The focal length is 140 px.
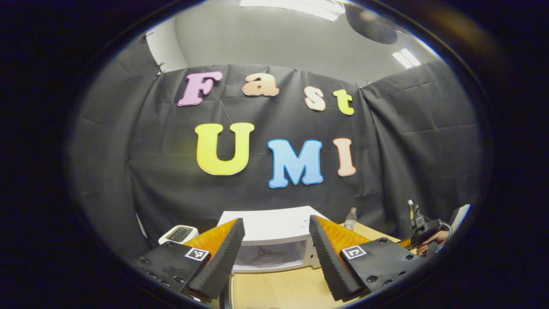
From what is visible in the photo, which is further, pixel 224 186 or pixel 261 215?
pixel 224 186

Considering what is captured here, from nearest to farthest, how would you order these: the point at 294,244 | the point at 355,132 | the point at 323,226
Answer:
the point at 323,226, the point at 294,244, the point at 355,132

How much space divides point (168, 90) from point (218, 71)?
0.41 metres

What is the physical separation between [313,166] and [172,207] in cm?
91.3

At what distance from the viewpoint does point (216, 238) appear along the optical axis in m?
0.09

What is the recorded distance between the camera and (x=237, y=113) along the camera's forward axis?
76.8 centimetres

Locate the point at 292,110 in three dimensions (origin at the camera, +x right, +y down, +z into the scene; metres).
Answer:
(0.123, -0.352, 0.851)

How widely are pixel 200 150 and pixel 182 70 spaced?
2.672 ft

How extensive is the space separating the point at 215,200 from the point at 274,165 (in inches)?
15.75

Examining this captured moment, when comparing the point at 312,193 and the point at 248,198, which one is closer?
the point at 248,198

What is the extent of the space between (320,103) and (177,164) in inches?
41.35

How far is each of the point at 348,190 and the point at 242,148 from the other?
79.1cm

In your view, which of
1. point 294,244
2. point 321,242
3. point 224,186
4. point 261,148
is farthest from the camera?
point 261,148

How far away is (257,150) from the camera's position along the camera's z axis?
77.2 centimetres

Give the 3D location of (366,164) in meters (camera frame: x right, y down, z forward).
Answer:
(0.736, 0.059, 0.915)

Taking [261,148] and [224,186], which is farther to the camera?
[261,148]

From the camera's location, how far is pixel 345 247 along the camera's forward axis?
69 mm

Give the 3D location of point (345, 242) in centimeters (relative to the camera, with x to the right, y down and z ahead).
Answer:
(5.6, 7.5, 7.6)

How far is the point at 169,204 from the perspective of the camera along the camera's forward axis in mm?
583

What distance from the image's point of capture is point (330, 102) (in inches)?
36.88

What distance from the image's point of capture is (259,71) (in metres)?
0.83

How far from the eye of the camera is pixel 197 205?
0.63 m

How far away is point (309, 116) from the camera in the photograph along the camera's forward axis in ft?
2.87
